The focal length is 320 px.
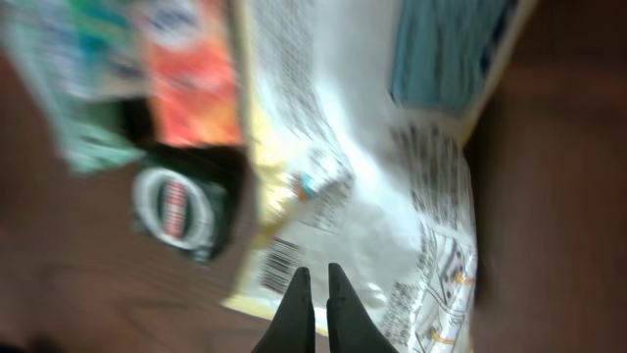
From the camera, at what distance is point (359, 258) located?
138mm

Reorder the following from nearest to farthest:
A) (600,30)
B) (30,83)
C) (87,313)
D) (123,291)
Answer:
(600,30) < (30,83) < (123,291) < (87,313)

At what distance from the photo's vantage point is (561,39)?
0.125m

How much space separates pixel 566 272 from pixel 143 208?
0.243 meters

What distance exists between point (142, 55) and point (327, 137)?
0.105 meters

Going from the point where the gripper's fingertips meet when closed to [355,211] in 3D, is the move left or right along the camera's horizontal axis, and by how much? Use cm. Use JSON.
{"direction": "right", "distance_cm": 1.9}

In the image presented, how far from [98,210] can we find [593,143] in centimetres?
32.8

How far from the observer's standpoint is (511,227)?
156 mm

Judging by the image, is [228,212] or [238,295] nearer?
[238,295]

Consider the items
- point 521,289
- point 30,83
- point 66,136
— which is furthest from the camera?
point 30,83

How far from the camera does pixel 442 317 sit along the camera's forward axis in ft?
0.406

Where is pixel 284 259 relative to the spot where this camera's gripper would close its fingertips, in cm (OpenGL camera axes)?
(-1.2, -0.5, -5.5)

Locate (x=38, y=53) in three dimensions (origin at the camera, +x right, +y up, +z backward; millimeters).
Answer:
(-150, 67, -174)

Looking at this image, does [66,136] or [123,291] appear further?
[123,291]

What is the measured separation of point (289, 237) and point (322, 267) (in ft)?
0.069

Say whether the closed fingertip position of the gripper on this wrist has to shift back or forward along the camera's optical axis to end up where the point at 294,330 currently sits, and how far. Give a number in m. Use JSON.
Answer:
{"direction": "back", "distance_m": 0.035}

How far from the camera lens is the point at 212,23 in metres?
0.143

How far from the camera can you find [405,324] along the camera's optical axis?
132 millimetres

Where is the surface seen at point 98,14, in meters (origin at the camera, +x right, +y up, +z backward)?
(-0.100, 0.076, -0.149)

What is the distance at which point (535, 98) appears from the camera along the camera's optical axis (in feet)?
0.441

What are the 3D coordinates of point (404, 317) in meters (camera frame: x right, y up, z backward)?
(0.039, -0.059, -0.132)

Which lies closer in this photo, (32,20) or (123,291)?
(32,20)

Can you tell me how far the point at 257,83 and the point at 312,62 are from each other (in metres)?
0.028

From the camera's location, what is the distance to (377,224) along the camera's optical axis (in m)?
0.134

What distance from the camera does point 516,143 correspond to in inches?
5.61

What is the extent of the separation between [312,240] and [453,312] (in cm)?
6.4

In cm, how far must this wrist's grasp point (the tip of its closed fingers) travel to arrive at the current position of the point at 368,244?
4.9
